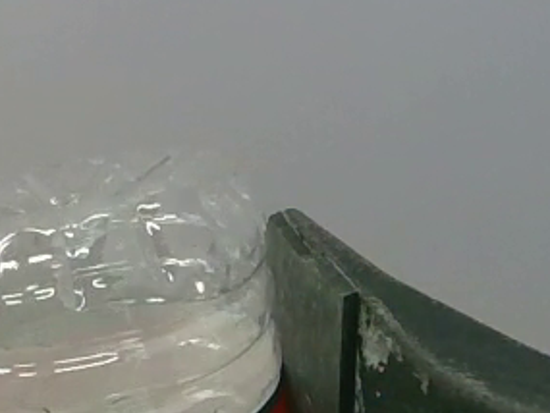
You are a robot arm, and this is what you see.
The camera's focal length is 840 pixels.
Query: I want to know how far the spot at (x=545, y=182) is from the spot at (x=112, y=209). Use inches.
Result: They're about 15.0 in apart.
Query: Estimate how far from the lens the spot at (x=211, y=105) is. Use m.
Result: Roughly 0.433 m.
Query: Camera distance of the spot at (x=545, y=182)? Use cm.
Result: I'd say 47.1 cm.
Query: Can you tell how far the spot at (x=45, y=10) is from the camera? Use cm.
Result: It's about 39.9 cm away.
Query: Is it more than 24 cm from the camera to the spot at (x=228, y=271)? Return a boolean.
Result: false
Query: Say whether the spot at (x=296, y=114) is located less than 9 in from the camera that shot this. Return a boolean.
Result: false
